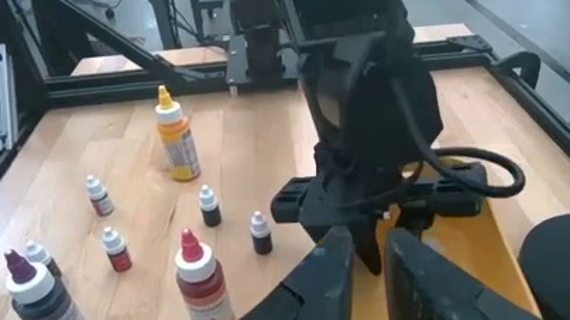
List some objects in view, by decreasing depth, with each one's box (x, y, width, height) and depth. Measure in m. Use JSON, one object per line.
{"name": "yellow paint bottle", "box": [155, 86, 45, 96], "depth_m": 0.513}
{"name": "dark paint bottle", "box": [199, 185, 23, 42], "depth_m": 0.487}
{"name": "red paint bottle", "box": [103, 227, 30, 45], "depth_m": 0.436}
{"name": "dark paint bottle", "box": [25, 241, 37, 37], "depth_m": 0.418}

